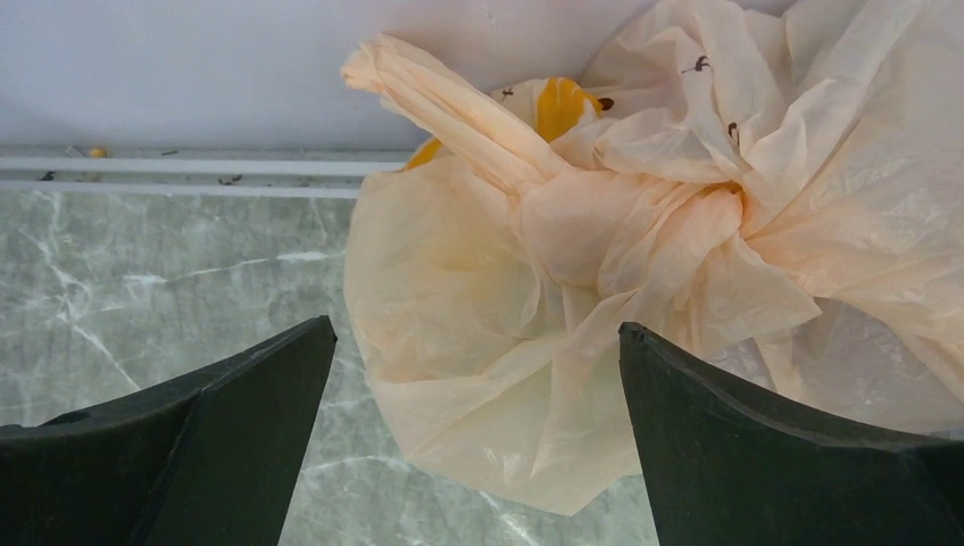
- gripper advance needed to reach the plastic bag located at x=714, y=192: 0.7 in
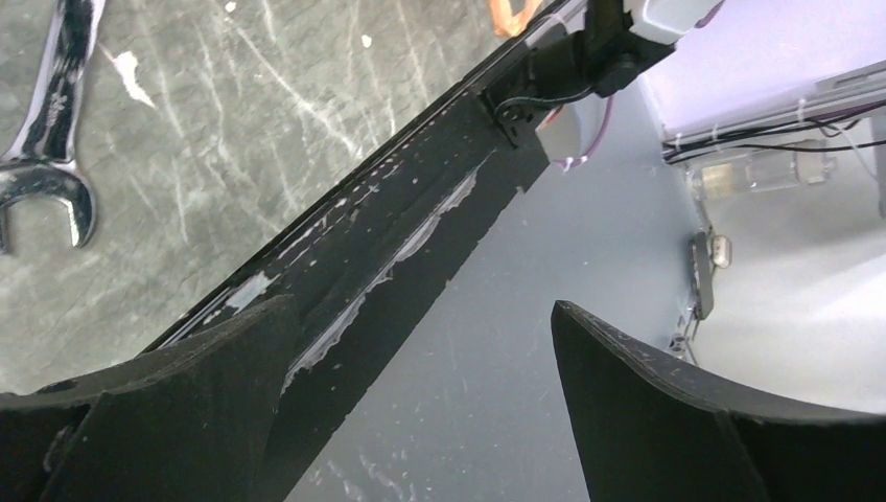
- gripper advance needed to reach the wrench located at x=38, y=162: 3.7 in
